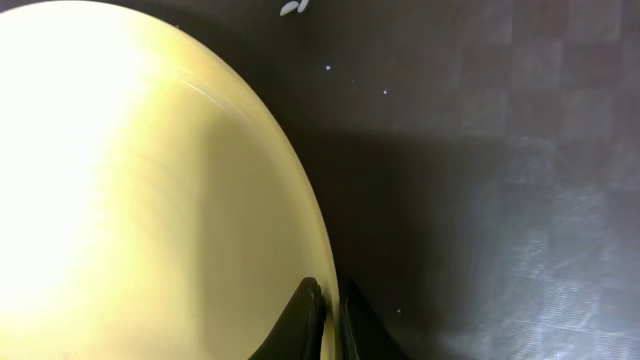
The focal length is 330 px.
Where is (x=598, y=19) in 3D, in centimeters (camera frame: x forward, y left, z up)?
(8.4, -7.2, 4.2)

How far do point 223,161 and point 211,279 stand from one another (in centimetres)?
4.1

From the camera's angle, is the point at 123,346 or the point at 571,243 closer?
the point at 571,243

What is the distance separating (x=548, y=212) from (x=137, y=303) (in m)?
0.14

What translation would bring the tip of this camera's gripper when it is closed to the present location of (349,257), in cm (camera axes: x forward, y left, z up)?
(0.5, -0.9, 1.0)

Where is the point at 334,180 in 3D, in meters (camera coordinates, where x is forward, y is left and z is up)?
(0.101, -0.004, 0.000)

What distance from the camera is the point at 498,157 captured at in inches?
3.54

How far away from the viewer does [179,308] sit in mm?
115

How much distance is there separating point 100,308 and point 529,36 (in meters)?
0.17

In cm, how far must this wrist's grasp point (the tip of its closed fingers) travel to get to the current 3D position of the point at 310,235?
1.8

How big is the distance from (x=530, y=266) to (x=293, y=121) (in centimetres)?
8.0

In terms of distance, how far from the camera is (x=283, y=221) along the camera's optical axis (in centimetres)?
10.5

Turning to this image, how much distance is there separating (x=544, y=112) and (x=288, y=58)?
7.6 cm

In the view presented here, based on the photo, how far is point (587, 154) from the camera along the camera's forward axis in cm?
8.5

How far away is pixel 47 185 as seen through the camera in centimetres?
12.6

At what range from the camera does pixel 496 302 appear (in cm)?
9.0

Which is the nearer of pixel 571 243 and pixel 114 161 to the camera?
pixel 571 243

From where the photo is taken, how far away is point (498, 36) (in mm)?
90

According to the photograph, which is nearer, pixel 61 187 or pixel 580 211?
pixel 580 211

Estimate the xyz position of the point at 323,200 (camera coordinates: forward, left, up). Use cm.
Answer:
(10.2, 0.0, -0.6)

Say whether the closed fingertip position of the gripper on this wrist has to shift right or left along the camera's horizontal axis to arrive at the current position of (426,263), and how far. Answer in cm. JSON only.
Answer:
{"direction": "right", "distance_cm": 3.1}

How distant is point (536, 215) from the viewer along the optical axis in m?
0.09

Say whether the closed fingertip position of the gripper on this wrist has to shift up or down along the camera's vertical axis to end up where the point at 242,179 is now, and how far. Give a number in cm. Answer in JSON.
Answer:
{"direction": "up", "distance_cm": 3.4}

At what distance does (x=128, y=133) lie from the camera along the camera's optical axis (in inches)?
4.64

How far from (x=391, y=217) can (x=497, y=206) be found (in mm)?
29
